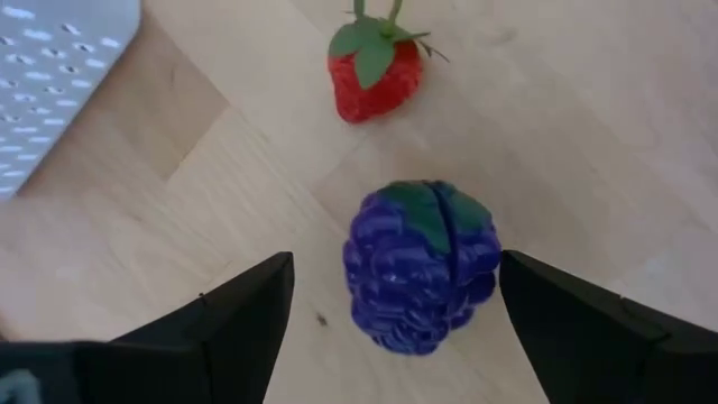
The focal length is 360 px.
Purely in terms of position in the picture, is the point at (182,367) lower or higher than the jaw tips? Lower.
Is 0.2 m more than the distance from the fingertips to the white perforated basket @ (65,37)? Yes.
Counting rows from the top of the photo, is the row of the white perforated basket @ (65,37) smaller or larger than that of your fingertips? Smaller.
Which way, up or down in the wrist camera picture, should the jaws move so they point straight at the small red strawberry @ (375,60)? up
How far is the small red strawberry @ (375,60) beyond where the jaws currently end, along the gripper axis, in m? 0.027
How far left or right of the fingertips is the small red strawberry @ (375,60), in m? left by 0.006
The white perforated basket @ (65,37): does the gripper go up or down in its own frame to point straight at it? up
